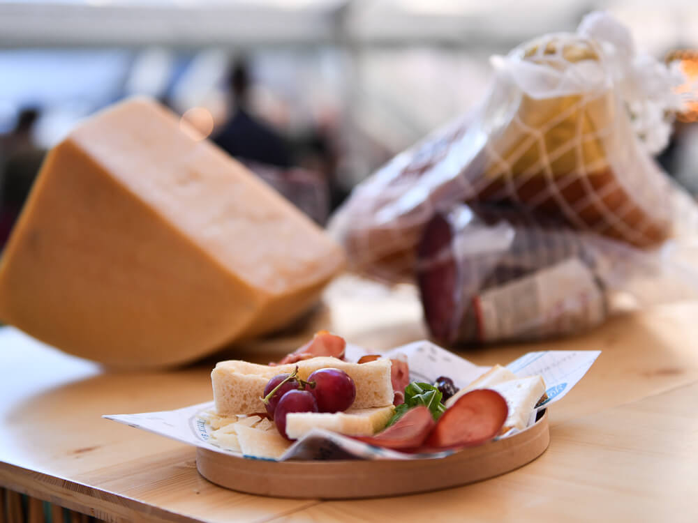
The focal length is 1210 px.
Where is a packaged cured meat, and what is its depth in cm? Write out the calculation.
Location: (535, 152)
Endpoints: (336, 233), (677, 93)
Size in the image = √((677 - 336)² + (233 - 93)²) = 369 px
Physical size ≈ 33.1 cm
Distance from the camera = focal length × physical size / size in the image = 1210 × 33.1 / 369 = 108.5 cm
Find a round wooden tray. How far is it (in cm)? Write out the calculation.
Location: (372, 470)
Endpoints: (207, 478), (545, 448)
Size in the image = √((545 - 207)² + (478 - 448)²) = 339 px
Physical size ≈ 18.9 cm
Distance from the camera = focal length × physical size / size in the image = 1210 × 18.9 / 339 = 67.5 cm
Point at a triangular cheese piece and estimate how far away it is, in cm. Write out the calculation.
Location: (520, 399)
Endpoints: (505, 431), (531, 376)
Size in the image = √((531 - 505)² + (431 - 376)²) = 61 px
Physical size ≈ 3.7 cm
Distance from the camera = focal length × physical size / size in the image = 1210 × 3.7 / 61 = 73.4 cm
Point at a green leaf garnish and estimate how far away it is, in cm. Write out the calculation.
Location: (419, 399)
Endpoints: (388, 420), (442, 394)
Size in the image = √((442 - 388)² + (420 - 394)²) = 60 px
Physical size ≈ 3.6 cm
Distance from the camera = focal length × physical size / size in the image = 1210 × 3.6 / 60 = 72.6 cm
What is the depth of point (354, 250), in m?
1.313
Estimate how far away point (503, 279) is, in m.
1.087
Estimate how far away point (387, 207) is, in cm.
123.8
